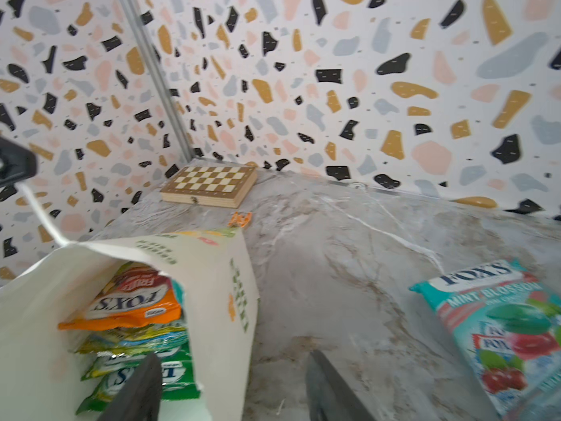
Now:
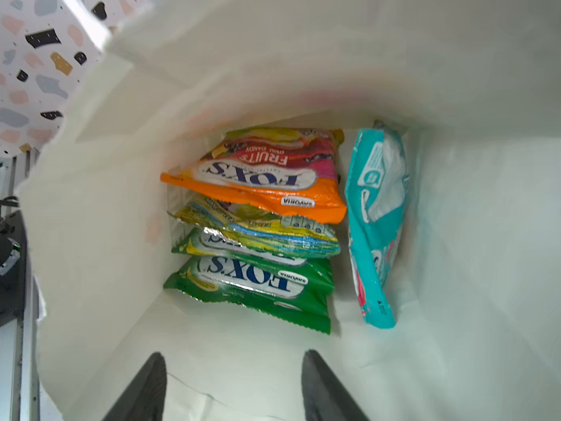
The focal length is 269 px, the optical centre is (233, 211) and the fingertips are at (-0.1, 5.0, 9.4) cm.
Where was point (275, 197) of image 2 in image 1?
[140, 313]
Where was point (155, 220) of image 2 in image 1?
[60, 360]
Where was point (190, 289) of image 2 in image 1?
[98, 406]
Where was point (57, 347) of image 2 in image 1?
out of view
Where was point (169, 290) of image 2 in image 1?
[80, 414]
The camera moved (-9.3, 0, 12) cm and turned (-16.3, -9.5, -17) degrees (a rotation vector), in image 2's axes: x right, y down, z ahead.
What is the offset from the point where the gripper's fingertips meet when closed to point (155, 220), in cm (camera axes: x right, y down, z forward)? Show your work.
Same point in image 1: (60, 360)
Lens distortion: small
With the camera's turn undone = (60, 360) rotated by (16.3, 9.5, 17) degrees = (108, 224)
Parallax in x = 108 - 155 = -47 px
Pixels from centre = 108 - 233 = -125 px
Depth = (focal length × move right - pixels from centre × move ahead) / parallax = (269 × (-9.3) - (-125) × 12) / (-47) = (-2501.7 - (-1500)) / (-47) = -1001.7 / (-47) = 21.3 cm
Right of the camera = (x - centre x) × depth / focal length = (155 - 233) × 21.3 / 269 = -6.2 cm
Down from the camera = (y - centre y) × depth / focal length = (220 - 211) × 21.3 / 269 = 0.7 cm
Offset = (right, down, depth) - fingertips = (-6.2, 0.7, 21.3) - (-0.1, 5.0, 9.4) = (-6.1, -4.3, 11.9) cm
If I closed now, would that point be between the fingertips? no
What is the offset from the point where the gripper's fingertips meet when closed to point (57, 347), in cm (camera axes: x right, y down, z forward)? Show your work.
Same point in image 1: out of view, so can't triangulate
Depth by eye ≈ 13.0 cm
Right of the camera ≈ -8.5 cm
Down from the camera ≈ 6.2 cm
Offset = (right, down, depth) - fingertips = (-8.5, 6.2, 13.0) - (-0.1, 5.0, 9.4) = (-8.4, 1.2, 3.6) cm
If I closed now, would that point be between the fingertips? no
